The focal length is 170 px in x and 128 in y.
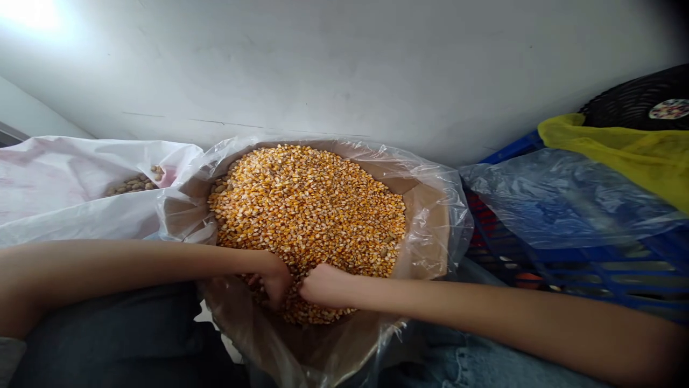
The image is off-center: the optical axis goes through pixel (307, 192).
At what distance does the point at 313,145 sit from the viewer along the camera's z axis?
1.308 ft

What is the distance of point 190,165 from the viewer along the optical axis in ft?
1.008

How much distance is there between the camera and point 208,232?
28.2 centimetres

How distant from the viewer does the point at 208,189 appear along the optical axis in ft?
1.107

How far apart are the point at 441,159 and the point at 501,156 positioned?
10.4 centimetres

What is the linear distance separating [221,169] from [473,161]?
60.9 centimetres

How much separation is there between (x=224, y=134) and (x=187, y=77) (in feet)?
0.535

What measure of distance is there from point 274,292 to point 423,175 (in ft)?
1.263

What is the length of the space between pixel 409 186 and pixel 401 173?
0.234 feet

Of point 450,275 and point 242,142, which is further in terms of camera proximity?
point 242,142

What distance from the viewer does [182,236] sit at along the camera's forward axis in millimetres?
250

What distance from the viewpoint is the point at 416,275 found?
0.845 feet

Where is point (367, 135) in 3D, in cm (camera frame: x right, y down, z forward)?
(14.0, -17.6, 39.4)

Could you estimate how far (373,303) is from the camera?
20.1 cm

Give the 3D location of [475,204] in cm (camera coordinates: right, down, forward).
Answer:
(41.4, 3.8, 41.8)

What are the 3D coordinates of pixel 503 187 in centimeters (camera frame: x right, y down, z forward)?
(36.5, -1.3, 31.4)

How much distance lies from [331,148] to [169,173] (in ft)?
1.450

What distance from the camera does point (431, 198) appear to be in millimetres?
330

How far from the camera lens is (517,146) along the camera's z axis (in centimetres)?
33.5
